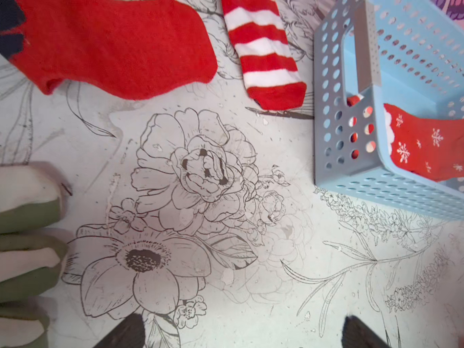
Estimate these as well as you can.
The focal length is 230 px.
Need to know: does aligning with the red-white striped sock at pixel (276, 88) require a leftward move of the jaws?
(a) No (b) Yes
a
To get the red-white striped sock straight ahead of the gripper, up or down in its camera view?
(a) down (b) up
b
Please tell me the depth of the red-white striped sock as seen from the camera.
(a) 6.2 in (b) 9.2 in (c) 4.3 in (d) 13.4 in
b
